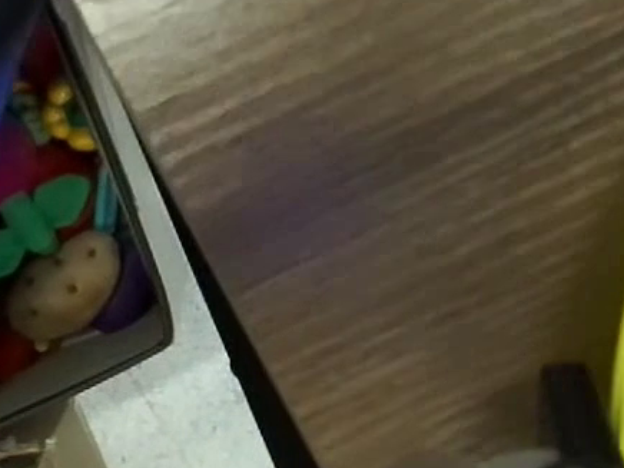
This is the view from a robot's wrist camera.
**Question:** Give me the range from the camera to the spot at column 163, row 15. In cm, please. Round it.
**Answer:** 17 cm.

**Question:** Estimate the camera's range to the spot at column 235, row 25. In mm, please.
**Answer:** 172 mm.

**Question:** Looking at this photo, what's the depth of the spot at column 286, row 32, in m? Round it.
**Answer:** 0.17 m.

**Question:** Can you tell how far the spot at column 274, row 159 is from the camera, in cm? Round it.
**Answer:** 17 cm.

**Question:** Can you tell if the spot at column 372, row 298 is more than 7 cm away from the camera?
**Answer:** Yes.

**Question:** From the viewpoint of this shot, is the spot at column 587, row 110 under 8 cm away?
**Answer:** No.

